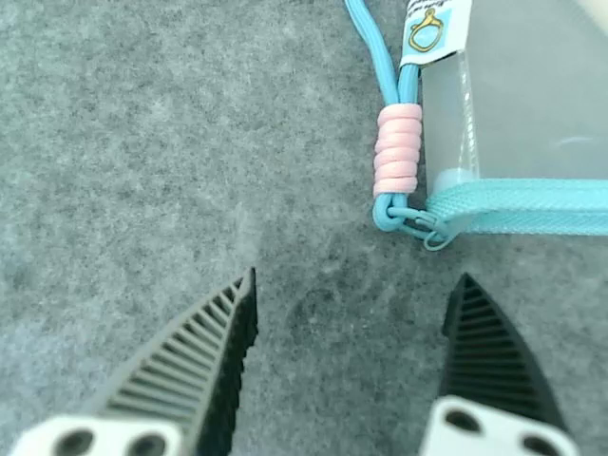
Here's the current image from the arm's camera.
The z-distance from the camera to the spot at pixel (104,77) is 189 millimeters.
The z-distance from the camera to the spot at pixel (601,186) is 144 millimeters.
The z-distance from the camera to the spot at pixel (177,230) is 167 millimeters.
